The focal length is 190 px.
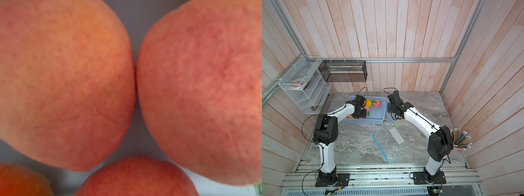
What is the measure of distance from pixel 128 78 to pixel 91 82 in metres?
0.016

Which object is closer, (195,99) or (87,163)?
(195,99)

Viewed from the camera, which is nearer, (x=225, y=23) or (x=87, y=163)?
(x=225, y=23)

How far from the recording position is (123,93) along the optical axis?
0.240ft

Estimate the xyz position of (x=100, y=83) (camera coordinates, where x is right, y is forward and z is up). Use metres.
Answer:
(-0.011, 0.066, 0.005)

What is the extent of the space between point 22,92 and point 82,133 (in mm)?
23

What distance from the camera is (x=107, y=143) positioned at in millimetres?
76

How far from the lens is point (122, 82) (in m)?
0.072

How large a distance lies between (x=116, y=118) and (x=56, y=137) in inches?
0.89

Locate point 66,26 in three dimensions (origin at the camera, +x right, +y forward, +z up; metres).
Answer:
(-0.021, 0.062, 0.021)

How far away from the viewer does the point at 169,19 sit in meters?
0.066

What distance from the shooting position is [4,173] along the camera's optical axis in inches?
3.52

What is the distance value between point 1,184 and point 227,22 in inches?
4.24

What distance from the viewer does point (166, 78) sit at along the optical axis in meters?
0.061

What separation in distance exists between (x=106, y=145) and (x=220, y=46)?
0.054 meters

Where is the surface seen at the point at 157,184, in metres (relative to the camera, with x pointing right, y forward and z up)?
(0.011, 0.073, -0.033)

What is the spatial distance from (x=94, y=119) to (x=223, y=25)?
0.051 m

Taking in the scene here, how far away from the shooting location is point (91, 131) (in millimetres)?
69

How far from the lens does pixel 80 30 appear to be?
0.064 m

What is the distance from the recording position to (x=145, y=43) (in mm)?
71
